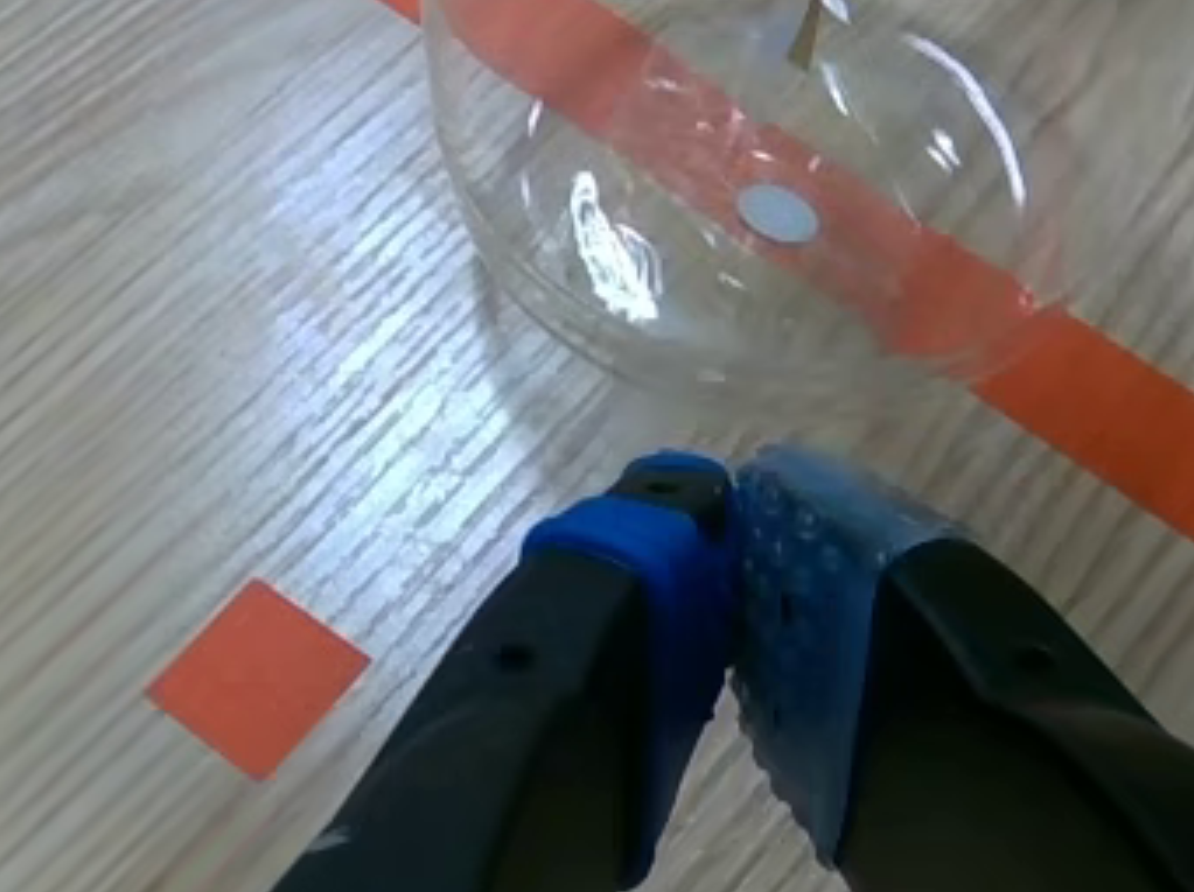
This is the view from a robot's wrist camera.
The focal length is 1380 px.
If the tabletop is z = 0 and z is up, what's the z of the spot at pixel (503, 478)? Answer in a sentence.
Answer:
Relative to the tabletop, the height of the spot at pixel (503, 478) is 0 millimeters.
